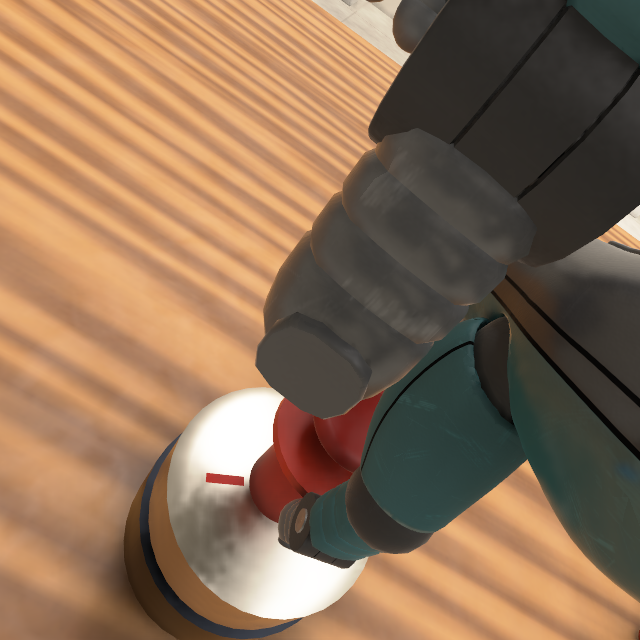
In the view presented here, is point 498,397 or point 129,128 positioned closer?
point 498,397

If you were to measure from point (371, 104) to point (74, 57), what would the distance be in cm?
44.7

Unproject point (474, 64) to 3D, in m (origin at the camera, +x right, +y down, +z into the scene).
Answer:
(0.009, -0.015, 0.028)

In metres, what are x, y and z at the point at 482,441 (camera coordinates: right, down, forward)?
(0.029, 0.022, 0.086)

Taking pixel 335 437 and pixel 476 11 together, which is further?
pixel 335 437

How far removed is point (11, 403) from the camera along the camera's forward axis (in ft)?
0.85

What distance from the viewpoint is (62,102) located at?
16.41 inches

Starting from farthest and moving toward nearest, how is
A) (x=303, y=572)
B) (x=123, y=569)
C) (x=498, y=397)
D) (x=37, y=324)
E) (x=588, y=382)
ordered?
1. (x=37, y=324)
2. (x=123, y=569)
3. (x=303, y=572)
4. (x=498, y=397)
5. (x=588, y=382)

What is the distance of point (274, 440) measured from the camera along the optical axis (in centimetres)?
16.9

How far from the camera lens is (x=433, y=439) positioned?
8.9 centimetres

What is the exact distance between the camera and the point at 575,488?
6.4 centimetres

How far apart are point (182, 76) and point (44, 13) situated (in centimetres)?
14.1

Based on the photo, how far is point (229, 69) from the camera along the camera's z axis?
23.59 inches

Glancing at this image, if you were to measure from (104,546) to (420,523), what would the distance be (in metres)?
0.21

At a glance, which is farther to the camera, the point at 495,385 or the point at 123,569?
the point at 123,569

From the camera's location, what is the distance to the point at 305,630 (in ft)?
0.86

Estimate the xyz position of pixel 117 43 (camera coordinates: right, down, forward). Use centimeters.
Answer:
(-22.0, -30.0, 51.2)

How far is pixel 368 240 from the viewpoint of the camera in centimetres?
3.5

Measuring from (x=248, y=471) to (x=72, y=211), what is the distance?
25.6cm

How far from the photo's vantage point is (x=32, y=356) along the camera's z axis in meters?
0.28

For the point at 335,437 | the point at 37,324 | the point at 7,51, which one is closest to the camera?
the point at 335,437

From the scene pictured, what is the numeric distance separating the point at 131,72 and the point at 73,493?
432 millimetres

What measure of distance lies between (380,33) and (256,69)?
392.5 cm
